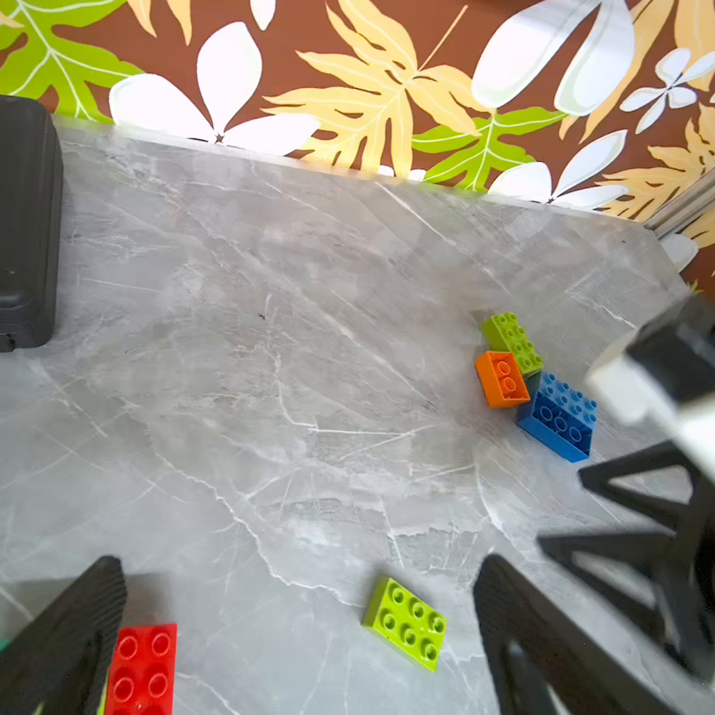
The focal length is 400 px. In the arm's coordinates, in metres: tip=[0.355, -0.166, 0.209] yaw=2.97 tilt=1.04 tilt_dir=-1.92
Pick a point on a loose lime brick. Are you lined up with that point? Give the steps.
Loose lime brick: pixel (406, 622)
Spot straight below the gripper: (210, 599)
Error right in the image ~ 0.127 m
Error up in the image ~ -0.012 m
Image right, in the arm's axes = (cos(yaw), sin(yaw)) = (cos(2.97), sin(2.97)) = (-0.985, 0.171)
Image up, in the arm's axes = (-sin(yaw), cos(yaw)) = (-0.171, -0.985)
Move = error right * image right + error up * image up = 0.127 * (-0.985, 0.171) + (-0.012) * (-0.171, -0.985) = (-0.123, 0.034) m
Target = tip + move = (0.355, -0.166) + (-0.123, 0.034) = (0.232, -0.132) m
Length of the move = sqrt((-0.123)**2 + 0.034**2) = 0.128 m
Lined up (within 0.02 m)? 0.128 >= 0.02, so no
